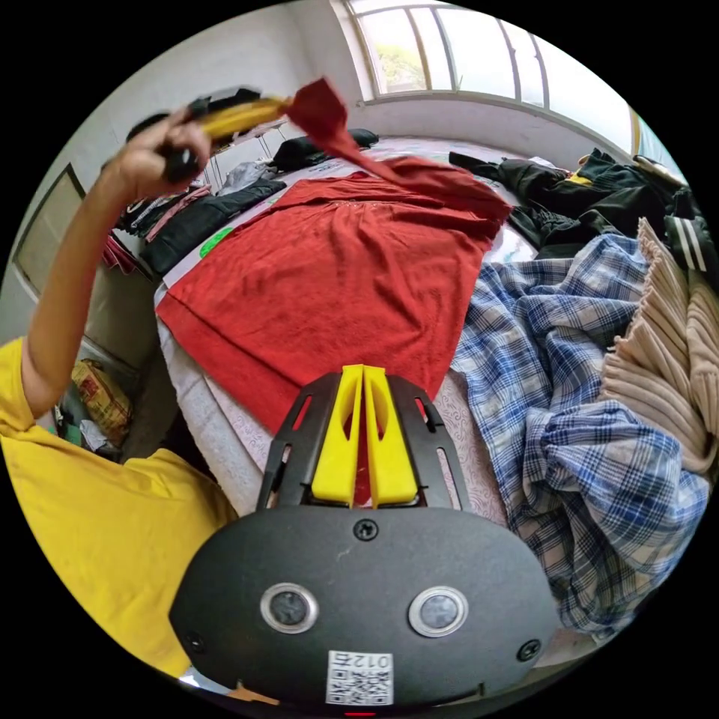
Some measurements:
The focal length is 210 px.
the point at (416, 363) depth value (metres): 0.203
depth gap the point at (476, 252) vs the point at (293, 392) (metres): 0.046
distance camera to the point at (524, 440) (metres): 0.150
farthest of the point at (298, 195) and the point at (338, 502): point at (298, 195)
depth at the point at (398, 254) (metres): 0.294
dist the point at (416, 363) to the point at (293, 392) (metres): 0.128
